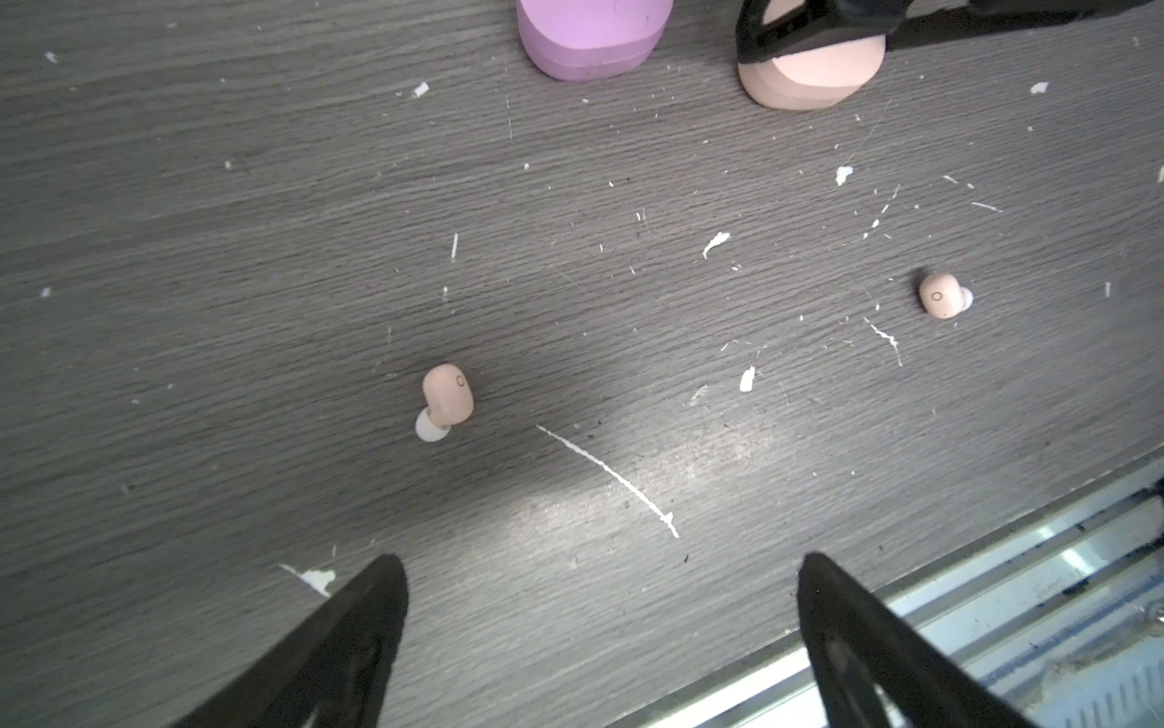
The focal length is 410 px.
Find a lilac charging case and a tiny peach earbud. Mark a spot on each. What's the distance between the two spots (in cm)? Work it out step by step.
Lilac charging case: pixel (584, 39), depth ~ 14.7 cm
Tiny peach earbud: pixel (446, 385), depth ~ 15.0 cm
Offset in the image plane ~ 12.8 cm
Depth offset = 15.0 - 14.7 = 0.3 cm
Total distance = sqrt(offset in the image plane**2 + depth offset**2) = sqrt(12.8**2 + 0.3**2) = 12.8 cm
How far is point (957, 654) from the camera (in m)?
0.21
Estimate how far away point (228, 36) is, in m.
0.15
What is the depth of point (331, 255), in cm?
15.3
